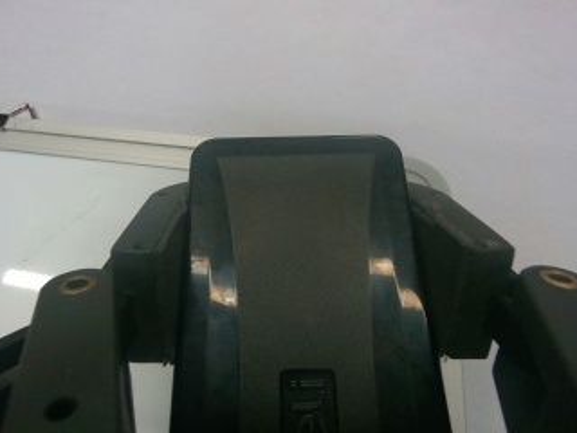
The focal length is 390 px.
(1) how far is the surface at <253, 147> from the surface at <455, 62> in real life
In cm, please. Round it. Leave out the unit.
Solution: 17
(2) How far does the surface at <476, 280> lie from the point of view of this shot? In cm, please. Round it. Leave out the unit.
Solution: 7
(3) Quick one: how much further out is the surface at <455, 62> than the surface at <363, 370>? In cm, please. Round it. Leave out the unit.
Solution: 14
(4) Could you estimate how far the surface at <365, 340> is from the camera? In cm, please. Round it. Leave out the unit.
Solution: 7
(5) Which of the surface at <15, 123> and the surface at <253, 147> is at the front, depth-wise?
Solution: surface at <253, 147>
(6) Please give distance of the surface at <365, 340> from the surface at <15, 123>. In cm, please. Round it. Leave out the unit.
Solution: 18
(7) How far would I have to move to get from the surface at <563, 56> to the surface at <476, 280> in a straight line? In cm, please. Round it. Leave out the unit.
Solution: 21
